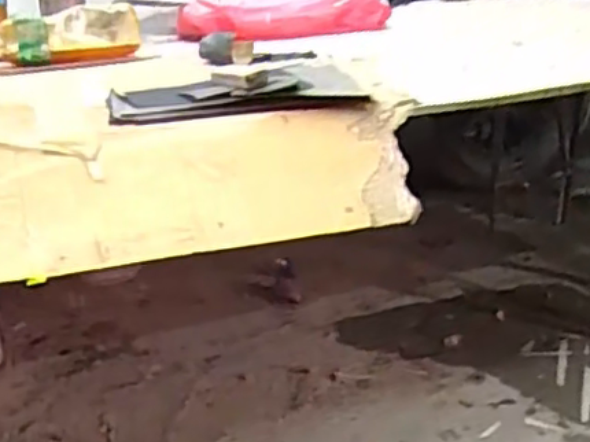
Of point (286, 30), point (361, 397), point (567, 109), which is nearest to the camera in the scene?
point (361, 397)

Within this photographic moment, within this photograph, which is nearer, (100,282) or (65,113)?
(65,113)

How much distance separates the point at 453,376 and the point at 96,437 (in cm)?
63.1

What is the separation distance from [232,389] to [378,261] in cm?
57.8

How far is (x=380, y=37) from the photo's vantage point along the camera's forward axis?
5.536 ft

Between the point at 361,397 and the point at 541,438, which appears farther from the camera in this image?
the point at 361,397

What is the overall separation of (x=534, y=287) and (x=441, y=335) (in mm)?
323

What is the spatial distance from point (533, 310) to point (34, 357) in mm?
1019

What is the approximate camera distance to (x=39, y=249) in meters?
0.686

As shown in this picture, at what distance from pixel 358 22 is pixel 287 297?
0.607 meters

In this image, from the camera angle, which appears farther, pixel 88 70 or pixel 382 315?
pixel 382 315

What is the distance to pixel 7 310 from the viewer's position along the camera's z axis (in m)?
1.677

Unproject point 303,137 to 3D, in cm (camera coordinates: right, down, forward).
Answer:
(0.9, -9.0, 85.5)

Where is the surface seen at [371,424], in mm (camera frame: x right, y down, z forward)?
(124, 335, 1266)

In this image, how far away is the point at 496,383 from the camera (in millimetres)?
1365

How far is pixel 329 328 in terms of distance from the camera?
1.550m

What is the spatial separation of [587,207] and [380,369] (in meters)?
1.161

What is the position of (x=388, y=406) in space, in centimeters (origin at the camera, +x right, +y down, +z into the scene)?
(15.9, 31.7, 131.5)

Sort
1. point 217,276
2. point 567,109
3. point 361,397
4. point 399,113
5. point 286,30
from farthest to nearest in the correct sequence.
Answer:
point 567,109, point 217,276, point 286,30, point 361,397, point 399,113

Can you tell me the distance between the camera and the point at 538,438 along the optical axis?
3.957ft

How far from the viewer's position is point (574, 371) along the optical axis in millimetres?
1404

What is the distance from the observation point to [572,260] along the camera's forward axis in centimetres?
185.5

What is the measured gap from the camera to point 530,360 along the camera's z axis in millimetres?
1453
